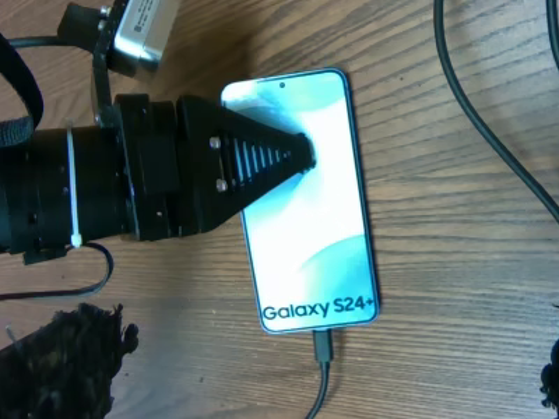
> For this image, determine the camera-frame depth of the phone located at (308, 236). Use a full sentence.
Measured from the camera, the phone located at (308, 236) is 0.284 m away.
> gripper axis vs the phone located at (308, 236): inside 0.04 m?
no
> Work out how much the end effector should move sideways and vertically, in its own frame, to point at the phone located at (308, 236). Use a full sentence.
The sideways and vertical offset from the gripper's axis to the phone located at (308, 236) is 0.023 m to the left and 0.087 m down.
